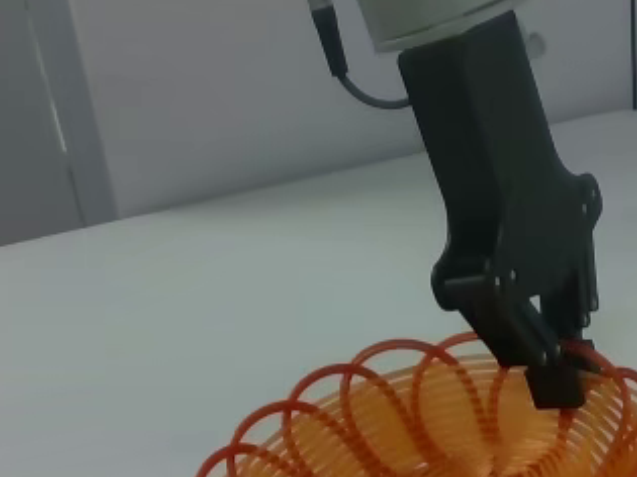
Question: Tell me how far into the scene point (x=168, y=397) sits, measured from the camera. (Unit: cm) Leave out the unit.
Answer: 58.4

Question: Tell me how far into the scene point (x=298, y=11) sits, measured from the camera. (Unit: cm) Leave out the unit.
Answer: 84.2

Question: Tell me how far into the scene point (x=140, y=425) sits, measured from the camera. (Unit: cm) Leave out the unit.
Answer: 56.1

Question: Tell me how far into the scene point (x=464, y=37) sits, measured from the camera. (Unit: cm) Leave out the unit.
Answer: 39.6

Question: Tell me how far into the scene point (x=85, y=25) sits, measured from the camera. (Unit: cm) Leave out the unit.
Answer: 81.1

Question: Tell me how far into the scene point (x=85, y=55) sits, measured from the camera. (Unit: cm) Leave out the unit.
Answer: 81.5

